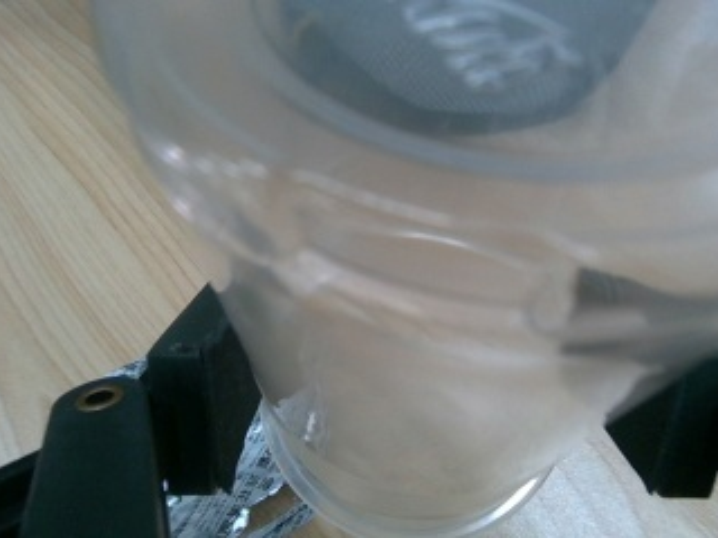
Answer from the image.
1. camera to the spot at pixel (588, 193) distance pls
Close to 21.4 cm.
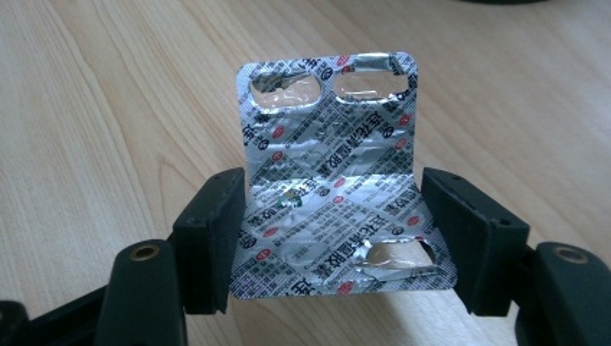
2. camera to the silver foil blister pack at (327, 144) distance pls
Close to 9.8 cm.
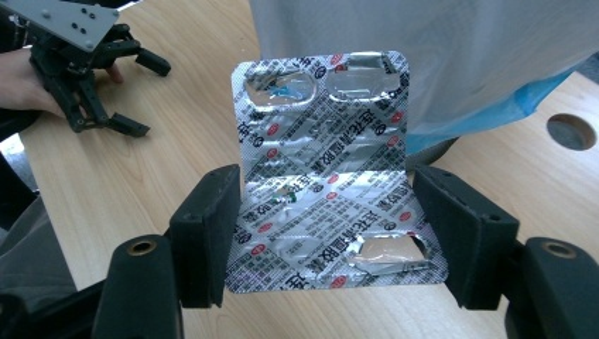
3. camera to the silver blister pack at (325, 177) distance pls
Close to 10.9 cm.
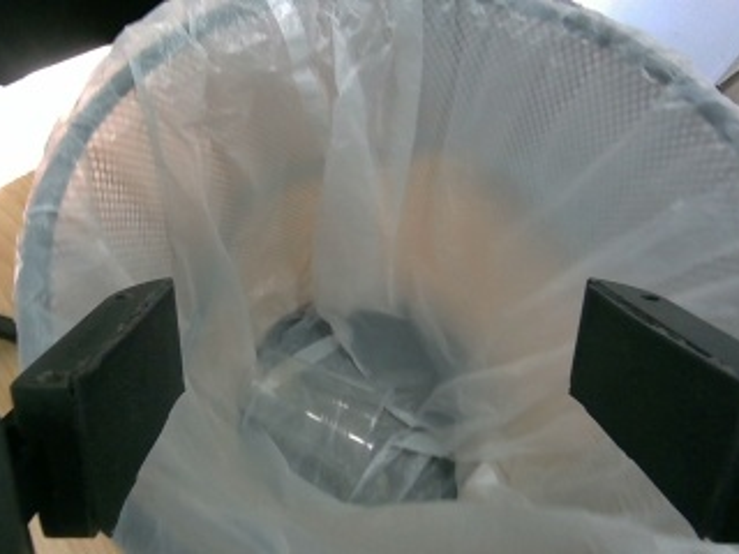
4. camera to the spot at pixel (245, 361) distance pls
Close to 34.1 cm.
